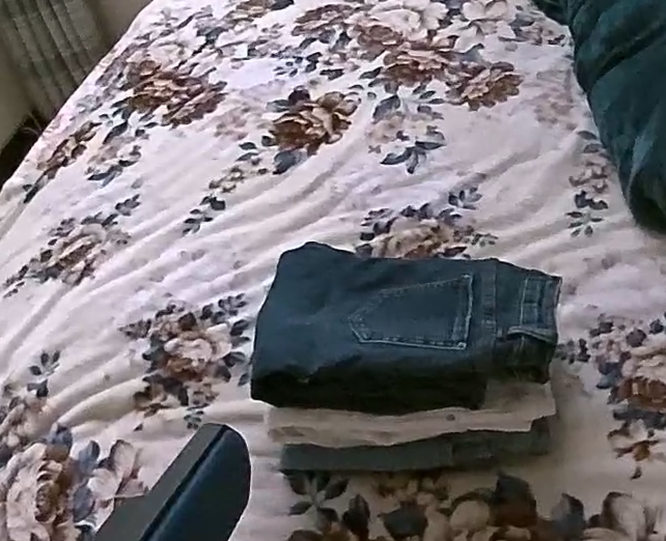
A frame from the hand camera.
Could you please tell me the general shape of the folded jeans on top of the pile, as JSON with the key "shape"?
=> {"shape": "rectangular"}
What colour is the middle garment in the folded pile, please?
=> Cream or off-white
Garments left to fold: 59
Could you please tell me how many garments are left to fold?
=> 59 garments
What's the depth to the folded cream garment at pixel x=405, y=422? (Unit: centimetres) A rough figure will do.
=> 66 cm
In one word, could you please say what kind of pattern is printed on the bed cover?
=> Floral
I'm wondering how far the spot at x=331, y=184 is from the spot at x=548, y=175. (Unit: centimetres) A rough figure will do.
=> 35 cm
